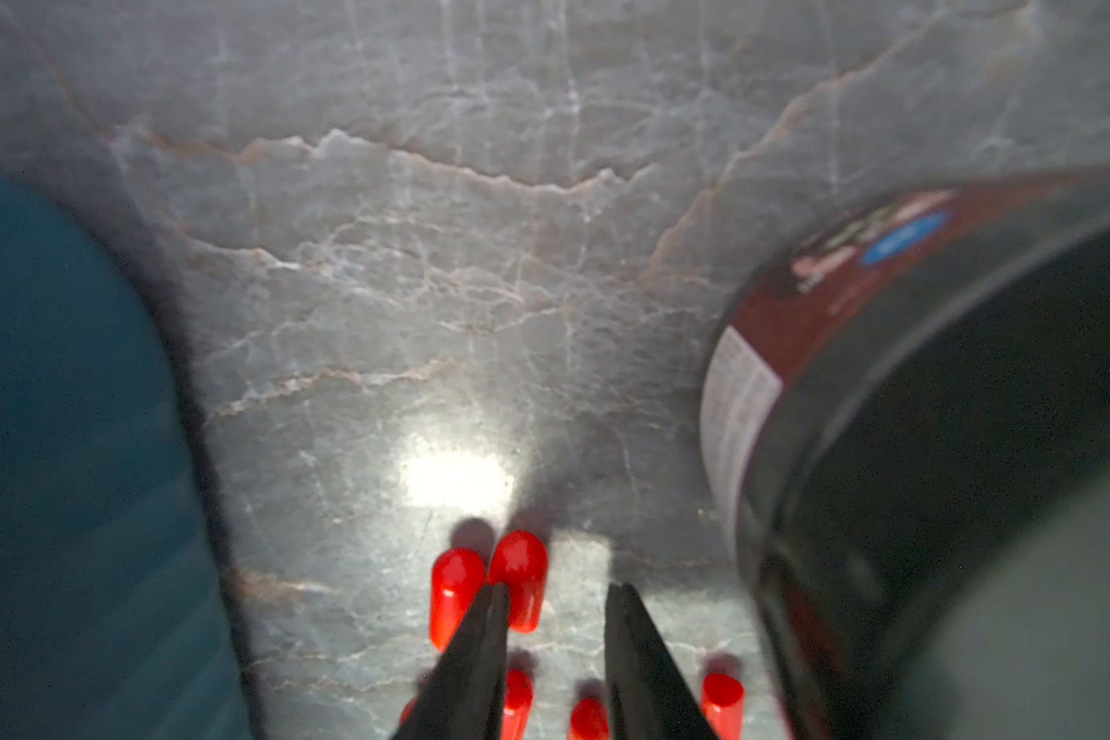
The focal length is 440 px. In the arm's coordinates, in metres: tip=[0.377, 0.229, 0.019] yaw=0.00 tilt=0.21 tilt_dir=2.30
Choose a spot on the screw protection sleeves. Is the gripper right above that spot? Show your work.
Screw protection sleeves: pixel (519, 572)
Spot straight below the gripper: (559, 589)
Gap right in the picture ≈ -0.008 m
Gap up in the picture ≈ 0.007 m
Picture right, in the arm's axes = (cos(yaw), sin(yaw)) = (cos(0.00), sin(0.00)) = (1.000, 0.000)
Picture up, in the arm's axes = (-sin(yaw), cos(yaw)) = (0.000, 1.000)
Move = gap right · picture right + gap up · picture up = -0.008 · (1.000, 0.000) + 0.007 · (0.000, 1.000) = (-0.008, 0.007) m
Target = tip + move = (0.377, 0.229) + (-0.008, 0.007) = (0.369, 0.236) m
Length of the move = √((-0.008)² + 0.007²) = 0.011 m
Lined up (within 0.02 m)? 0.011 < 0.02, so yes
